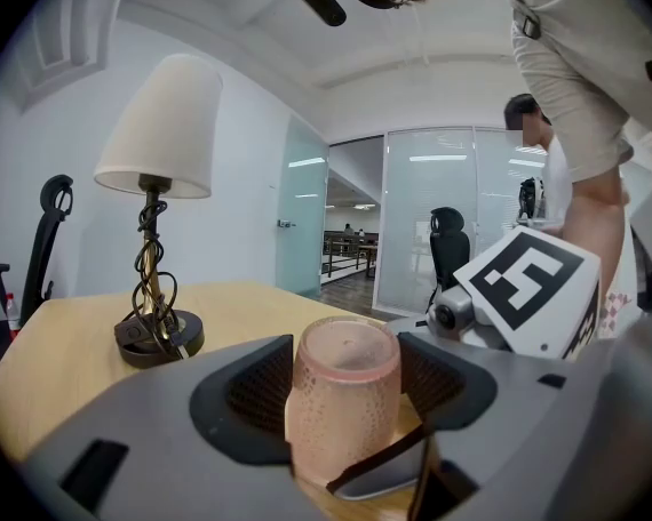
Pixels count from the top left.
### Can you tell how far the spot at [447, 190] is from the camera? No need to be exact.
approx. 157 centimeters

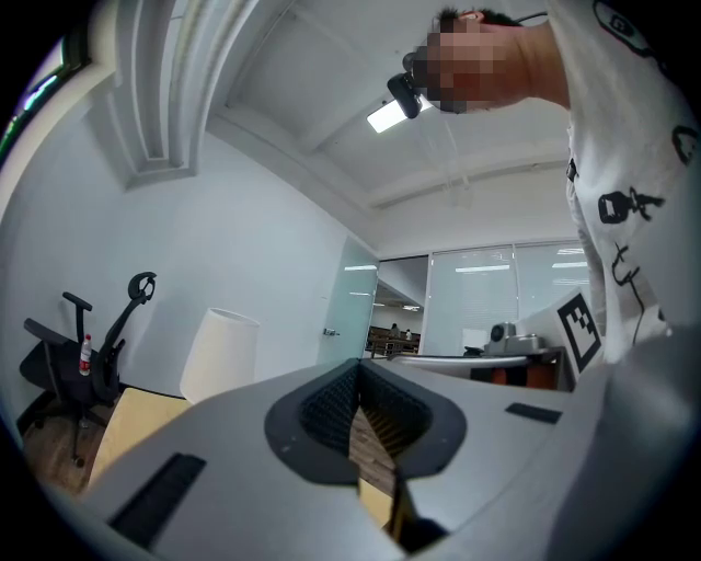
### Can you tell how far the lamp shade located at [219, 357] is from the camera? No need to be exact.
approx. 22 centimeters

